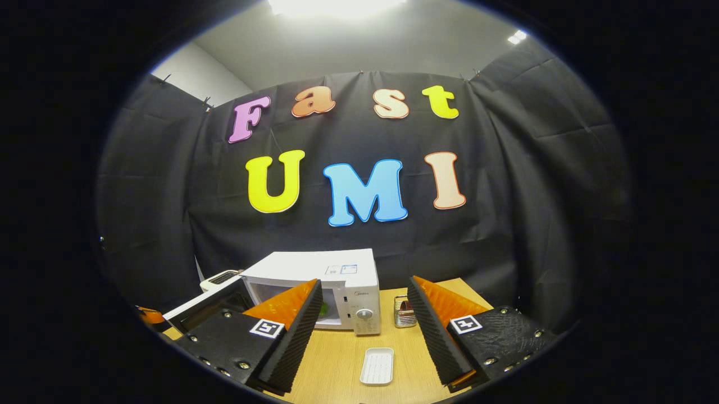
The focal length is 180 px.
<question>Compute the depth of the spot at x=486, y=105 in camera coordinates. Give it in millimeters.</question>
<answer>692 millimeters</answer>
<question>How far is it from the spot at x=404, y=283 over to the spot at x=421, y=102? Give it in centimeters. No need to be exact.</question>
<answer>102 centimeters</answer>
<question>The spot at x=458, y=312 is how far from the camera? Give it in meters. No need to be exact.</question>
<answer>0.08 meters</answer>
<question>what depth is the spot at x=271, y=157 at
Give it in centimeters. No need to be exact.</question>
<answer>72 centimeters</answer>
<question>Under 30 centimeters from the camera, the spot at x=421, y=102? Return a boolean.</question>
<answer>False</answer>
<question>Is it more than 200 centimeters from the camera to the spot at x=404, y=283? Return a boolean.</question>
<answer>False</answer>
